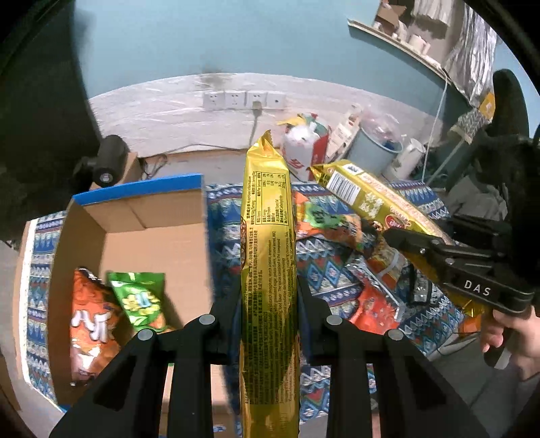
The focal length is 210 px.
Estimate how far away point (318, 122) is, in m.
0.785
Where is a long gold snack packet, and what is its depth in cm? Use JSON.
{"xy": [269, 345], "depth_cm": 8.9}
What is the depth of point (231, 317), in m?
0.081
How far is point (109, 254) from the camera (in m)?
0.281
